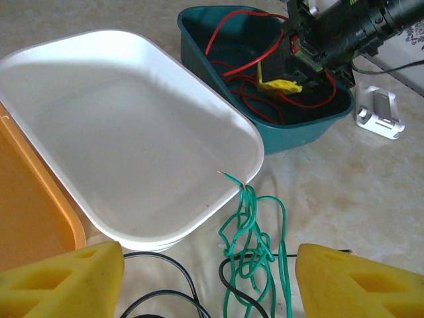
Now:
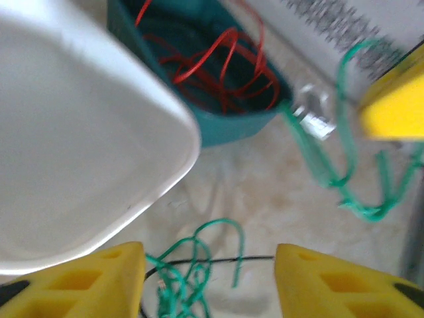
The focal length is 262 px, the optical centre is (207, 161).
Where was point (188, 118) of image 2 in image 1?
[253, 131]
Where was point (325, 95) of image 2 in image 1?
[392, 96]
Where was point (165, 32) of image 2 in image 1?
[228, 54]
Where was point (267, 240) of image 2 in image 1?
[332, 238]
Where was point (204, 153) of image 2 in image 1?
[268, 159]
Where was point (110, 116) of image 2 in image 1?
[188, 132]
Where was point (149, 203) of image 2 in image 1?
[225, 201]
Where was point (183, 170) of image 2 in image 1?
[251, 174]
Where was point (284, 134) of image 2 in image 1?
[347, 137]
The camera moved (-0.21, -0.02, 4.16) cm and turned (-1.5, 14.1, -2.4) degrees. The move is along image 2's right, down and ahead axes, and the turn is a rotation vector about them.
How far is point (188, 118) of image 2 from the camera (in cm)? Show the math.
In image 1: (253, 131)
Lens distortion: small
Without the rotation = (253, 131) rotated by (1.5, -14.1, 2.4) degrees = (189, 125)
Parallax in y = 125 - 118 = 7 px, too small to triangulate
Depth by eye ≈ 20.4 cm
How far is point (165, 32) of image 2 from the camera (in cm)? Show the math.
In image 1: (228, 54)
Lens distortion: small
Without the rotation = (228, 54) rotated by (1.5, -14.1, 2.4) degrees = (168, 45)
Parallax in y = 45 - 32 = 13 px
Pixels from centre = 45 - 161 = -116 px
Depth = (focal length * move down - pixels from centre * move ahead) / parallax = (262 * (-0.02) - (-116) * 4.16) / 13 = (-5.24 - (-482.56)) / 13 = 477.32 / 13 = 36.7 cm
